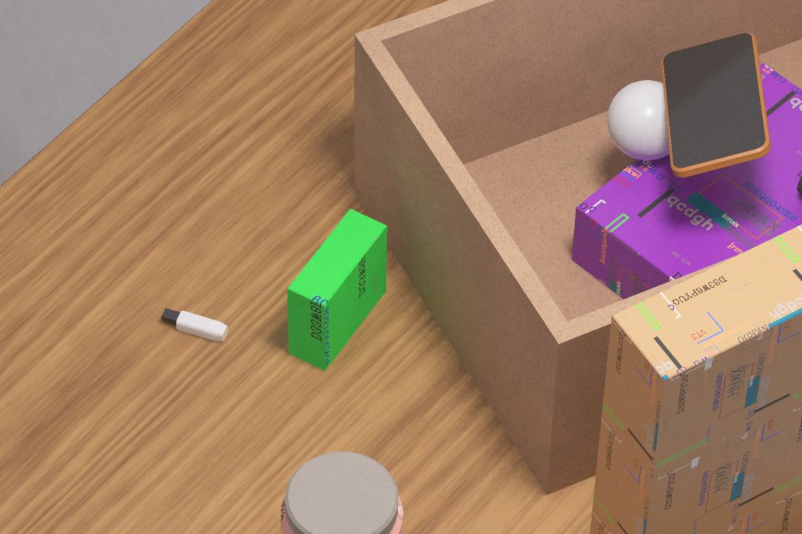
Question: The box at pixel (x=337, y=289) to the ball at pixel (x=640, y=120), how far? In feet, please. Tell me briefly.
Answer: The distance is about 0.8 ft.

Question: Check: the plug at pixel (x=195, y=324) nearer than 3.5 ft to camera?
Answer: no

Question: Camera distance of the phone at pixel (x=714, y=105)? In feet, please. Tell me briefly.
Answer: Maybe 7.5 ft.

